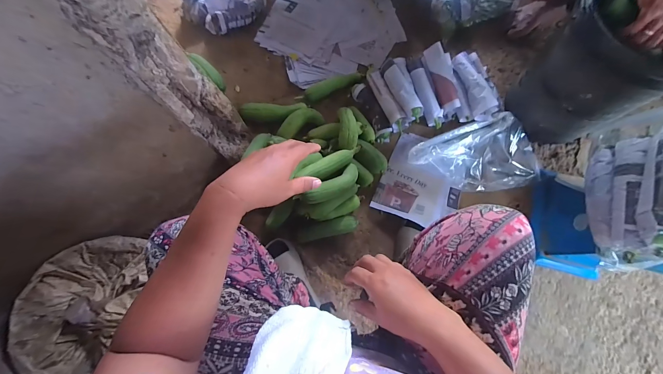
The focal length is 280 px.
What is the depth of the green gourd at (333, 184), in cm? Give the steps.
Endpoints: (301, 201), (356, 166)
True size ~ 16.9 cm
Size in the image = sqrt((356 - 301)**2 + (201 - 166)**2) = 65 px
Depth = focal length * true size / size in the image = 280 * 16.9 / 65 = 72.8 cm
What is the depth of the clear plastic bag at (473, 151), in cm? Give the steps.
Endpoints: (408, 161), (520, 122)
True size ~ 35.7 cm
Size in the image = sqrt((520 - 408)**2 + (161 - 122)**2) = 119 px
Depth = focal length * true size / size in the image = 280 * 35.7 / 119 = 84.0 cm
